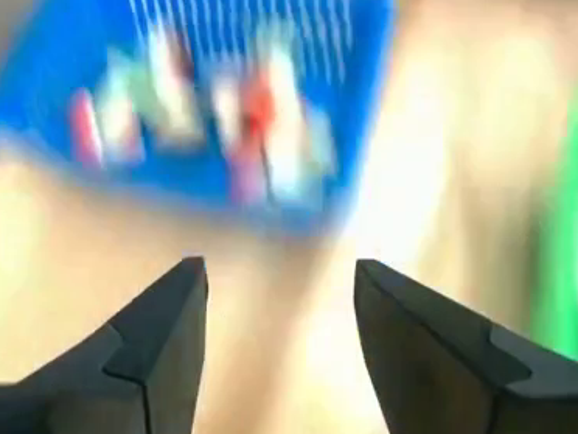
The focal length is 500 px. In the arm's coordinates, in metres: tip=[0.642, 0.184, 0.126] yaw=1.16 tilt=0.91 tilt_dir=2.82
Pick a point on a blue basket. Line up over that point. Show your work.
Blue basket: at (202, 75)
Spot straight below the gripper: (289, 384)
Offset right in the picture ≈ -0.037 m
Offset up in the picture ≈ 0.150 m
Picture right, in the arm's axes = (cos(yaw), sin(yaw)) = (cos(1.16), sin(1.16)) = (0.399, 0.917)
Picture up, in the arm's axes = (-sin(yaw), cos(yaw)) = (-0.917, 0.399)
Move = offset right · picture right + offset up · picture up = -0.037 · (0.399, 0.917) + 0.150 · (-0.917, 0.399) = (-0.152, 0.026) m
New position = tip + move = (0.642, 0.184) + (-0.152, 0.026) = (0.490, 0.210) m
Length of the move = √((-0.152)² + 0.026²) = 0.154 m
Lined up to begin with (within 0.02 m)? 0.154 ≥ 0.02, so no
